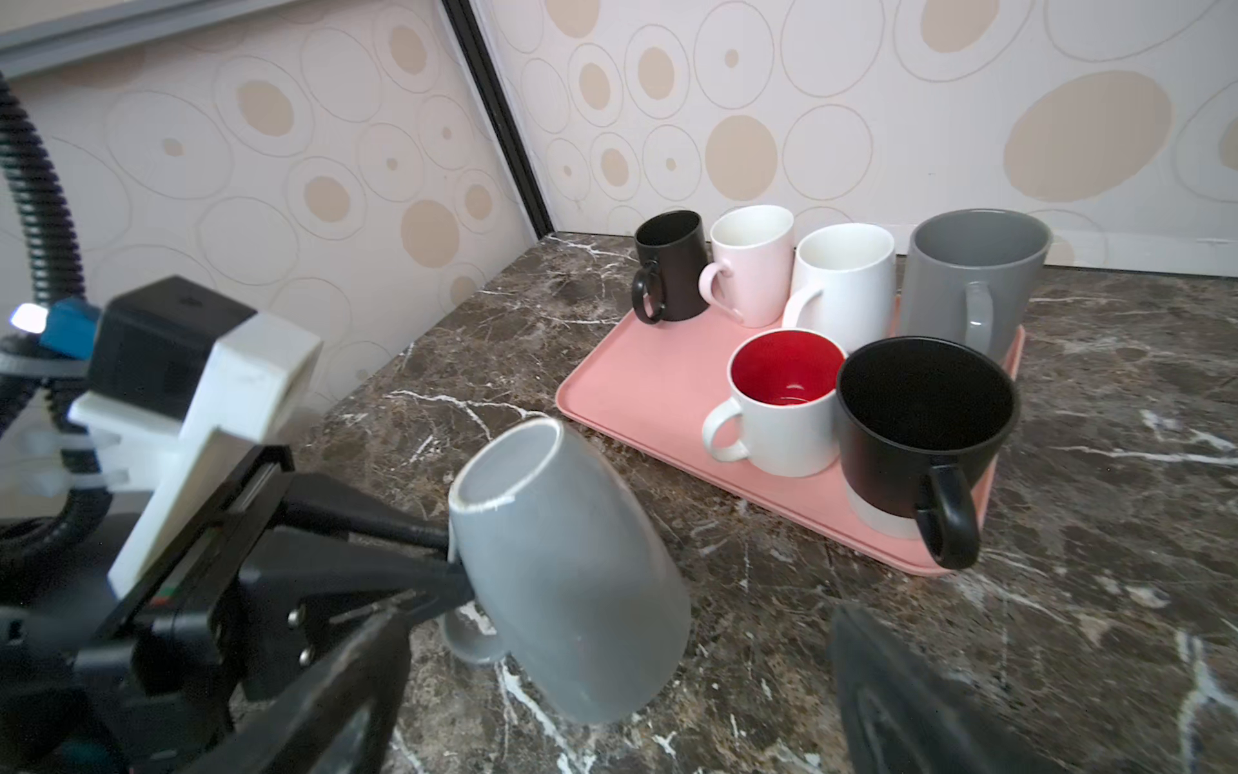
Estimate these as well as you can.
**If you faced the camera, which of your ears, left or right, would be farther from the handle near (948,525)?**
right

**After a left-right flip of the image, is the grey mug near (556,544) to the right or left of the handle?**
right

